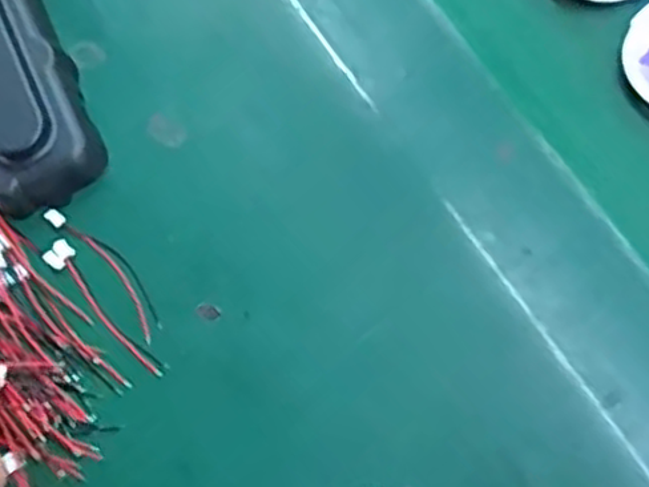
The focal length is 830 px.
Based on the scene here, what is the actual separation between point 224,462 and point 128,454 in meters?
0.04

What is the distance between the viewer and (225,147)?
0.36 meters

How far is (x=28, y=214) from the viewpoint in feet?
1.16

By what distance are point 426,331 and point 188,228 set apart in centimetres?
10.8

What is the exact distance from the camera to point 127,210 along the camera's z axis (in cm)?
35.6

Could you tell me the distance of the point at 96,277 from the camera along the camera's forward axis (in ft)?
1.14

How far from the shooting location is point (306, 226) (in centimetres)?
34.8

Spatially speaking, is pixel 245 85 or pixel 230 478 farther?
pixel 245 85

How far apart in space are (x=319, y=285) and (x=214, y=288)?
1.70 inches

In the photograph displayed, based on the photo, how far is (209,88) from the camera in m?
0.37

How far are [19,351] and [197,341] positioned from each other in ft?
0.23

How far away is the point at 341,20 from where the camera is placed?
0.37 m

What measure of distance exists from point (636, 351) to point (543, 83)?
0.413ft

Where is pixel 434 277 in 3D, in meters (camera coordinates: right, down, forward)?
(0.045, 0.014, 0.335)

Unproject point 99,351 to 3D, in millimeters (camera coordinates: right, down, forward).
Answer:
(-91, 44, 338)

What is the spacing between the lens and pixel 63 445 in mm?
325

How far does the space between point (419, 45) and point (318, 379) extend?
0.494ft

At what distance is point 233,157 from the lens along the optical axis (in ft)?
1.18

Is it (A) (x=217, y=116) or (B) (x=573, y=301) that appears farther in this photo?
(A) (x=217, y=116)

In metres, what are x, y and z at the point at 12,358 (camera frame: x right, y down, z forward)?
(-0.123, 0.046, 0.332)
